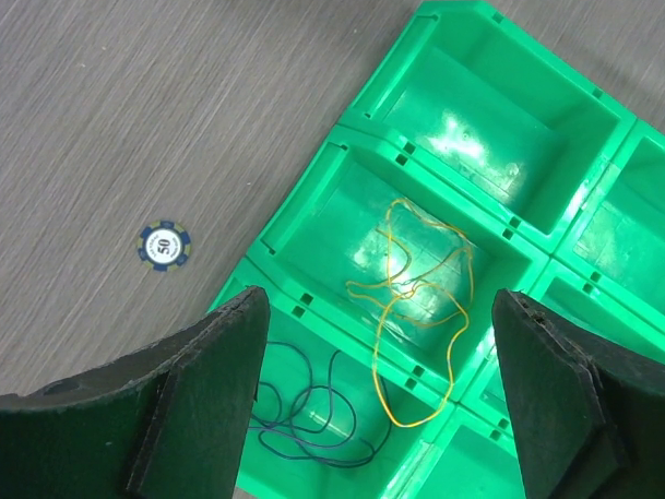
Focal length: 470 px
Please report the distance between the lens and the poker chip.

Its depth is about 37.2 cm.

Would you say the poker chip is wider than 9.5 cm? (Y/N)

N

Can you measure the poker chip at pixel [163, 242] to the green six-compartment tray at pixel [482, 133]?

About 27.6 cm.

